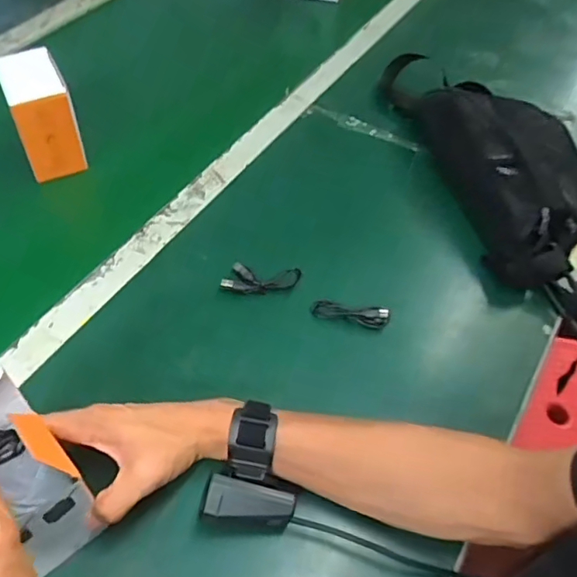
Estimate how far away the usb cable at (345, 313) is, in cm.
57.2
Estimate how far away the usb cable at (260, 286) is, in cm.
58.4
